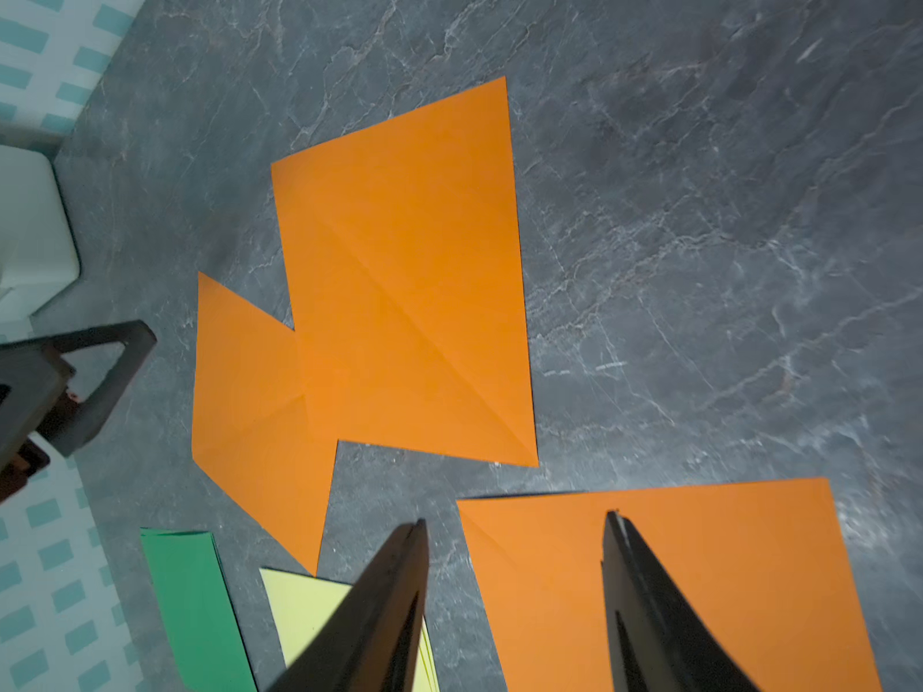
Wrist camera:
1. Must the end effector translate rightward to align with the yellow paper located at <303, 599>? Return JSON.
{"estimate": false}
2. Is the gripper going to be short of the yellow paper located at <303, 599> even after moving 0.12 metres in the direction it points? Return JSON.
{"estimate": true}
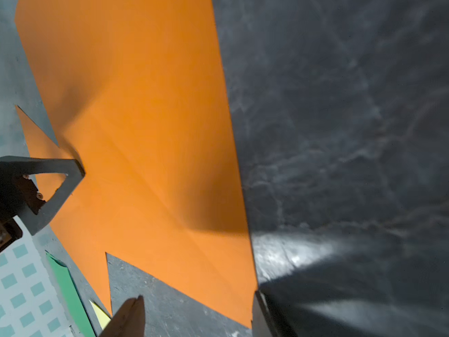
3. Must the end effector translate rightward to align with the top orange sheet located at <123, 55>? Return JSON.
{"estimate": false}
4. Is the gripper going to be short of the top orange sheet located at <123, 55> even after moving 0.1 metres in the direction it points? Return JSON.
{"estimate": false}
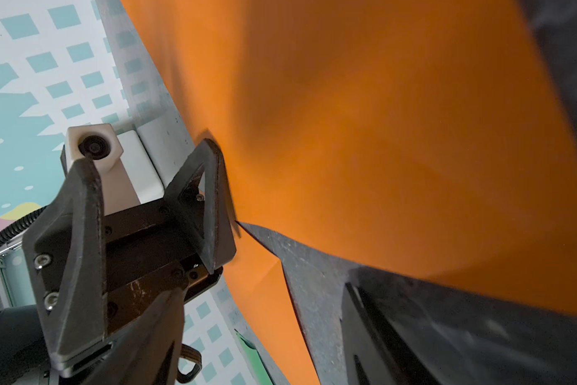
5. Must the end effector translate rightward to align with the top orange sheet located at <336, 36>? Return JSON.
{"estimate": true}
